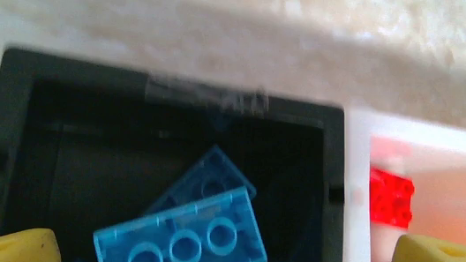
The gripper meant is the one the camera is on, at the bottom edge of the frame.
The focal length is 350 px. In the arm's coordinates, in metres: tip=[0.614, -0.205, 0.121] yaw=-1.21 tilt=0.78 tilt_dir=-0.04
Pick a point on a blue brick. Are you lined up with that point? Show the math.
Blue brick: at (181, 254)
Where the gripper would land if lowered vertically: (181, 236)
Error right in the picture ~ 0.000 m
Error up in the picture ~ -0.008 m
Picture right, in the arm's axes = (cos(yaw), sin(yaw)) = (cos(-1.21), sin(-1.21)) = (0.353, -0.936)
Picture up, in the arm's axes = (-sin(yaw), cos(yaw)) = (0.936, 0.353)
Move = error right * picture right + error up * picture up = 0.000 * (0.353, -0.936) + (-0.008) * (0.936, 0.353) = (-0.007, -0.003) m
Target = tip + move = (0.614, -0.205) + (-0.007, -0.003) = (0.607, -0.208) m
Length of the move = sqrt((-0.007)**2 + (-0.003)**2) = 0.008 m
Lined up (within 0.02 m)? 0.008 < 0.02, so yes
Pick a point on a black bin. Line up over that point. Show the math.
Black bin: at (18, 129)
Where the gripper would land if lowered vertically: (181, 236)
Error right in the picture ~ -0.057 m
Error up in the picture ~ 0.032 m
Picture right, in the arm's axes = (cos(yaw), sin(yaw)) = (cos(-1.21), sin(-1.21)) = (0.353, -0.936)
Picture up, in the arm's axes = (-sin(yaw), cos(yaw)) = (0.936, 0.353)
Move = error right * picture right + error up * picture up = -0.057 * (0.353, -0.936) + 0.032 * (0.936, 0.353) = (0.010, 0.065) m
Target = tip + move = (0.614, -0.205) + (0.010, 0.065) = (0.624, -0.140) m
Length of the move = sqrt(0.010**2 + 0.065**2) = 0.066 m
Lined up before the move (within 0.02 m)? 0.066 >= 0.02, so no
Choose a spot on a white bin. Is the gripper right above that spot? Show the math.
White bin: at (357, 199)
Where the gripper would land if lowered vertically: (181, 236)
Error right in the picture ~ 0.060 m
Error up in the picture ~ 0.014 m
Picture right, in the arm's axes = (cos(yaw), sin(yaw)) = (cos(-1.21), sin(-1.21)) = (0.353, -0.936)
Picture up, in the arm's axes = (-sin(yaw), cos(yaw)) = (0.936, 0.353)
Move = error right * picture right + error up * picture up = 0.060 * (0.353, -0.936) + 0.014 * (0.936, 0.353) = (0.034, -0.051) m
Target = tip + move = (0.614, -0.205) + (0.034, -0.051) = (0.648, -0.256) m
Length of the move = sqrt(0.034**2 + (-0.051)**2) = 0.061 m
Lined up (within 0.02 m)? 0.061 >= 0.02, so no
